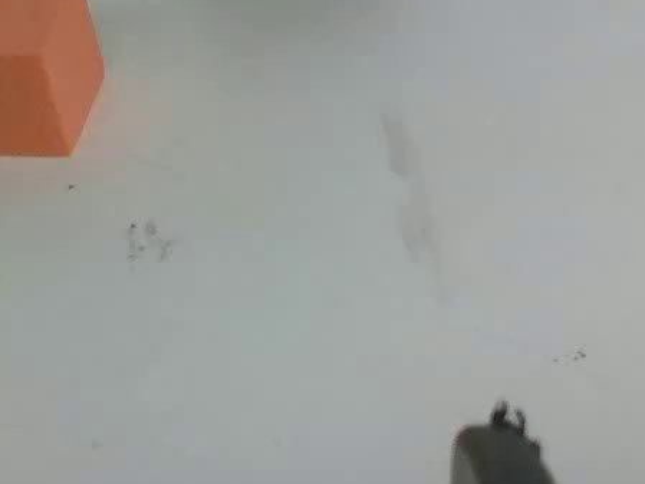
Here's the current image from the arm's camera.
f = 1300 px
Operator: the depth at the surface at (63,249) (centimetres)? Answer in a sentence.
Robot: I'd estimate 31.8 cm.
Operator: depth from camera for the surface at (479,119)
[centimetres] Answer in a sentence.
Robot: It's about 33.4 cm away.
Operator: The surface at (231,230) is how far from the camera (centimetres)? Answer in a sentence.
Robot: The surface at (231,230) sits about 31.6 cm away.
Operator: How far does the camera sit from the surface at (165,220) (centimetres)? Tell me briefly.
Robot: Roughly 32.1 cm.
Operator: Estimate how far from the lens the surface at (424,211) is. [centimetres] Answer in a sentence.
Robot: The camera is 31.4 cm from the surface at (424,211).
